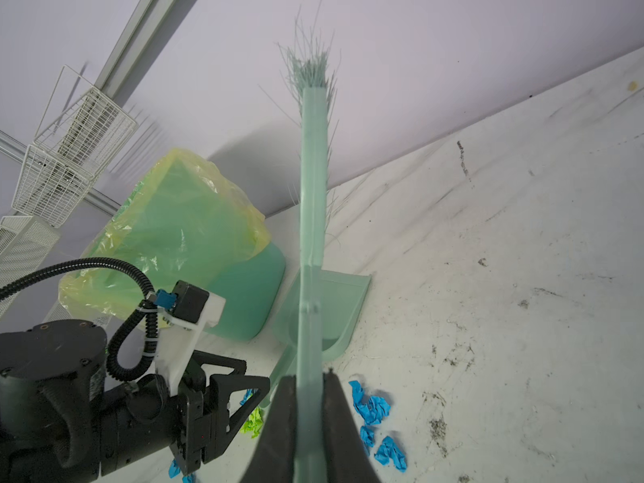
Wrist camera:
(1) please estimate depth for the green brush @ 313,188
[cm] Answer in a sentence.
Solution: Relative to the camera, the green brush @ 313,188 sits at a depth of 9.9cm.
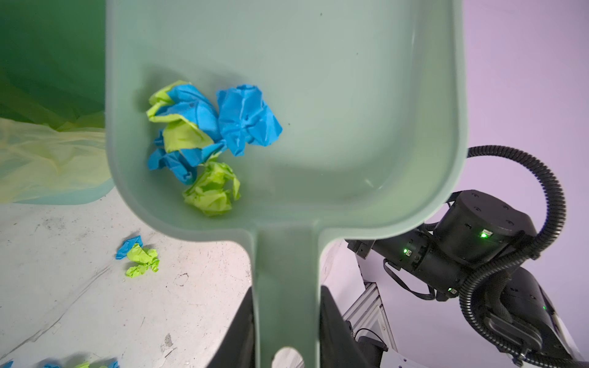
(2) please estimate depth for the pale green dustpan @ 318,95
[cm] Answer in a sentence.
Solution: Relative to the camera, the pale green dustpan @ 318,95 sits at a depth of 10.6cm.
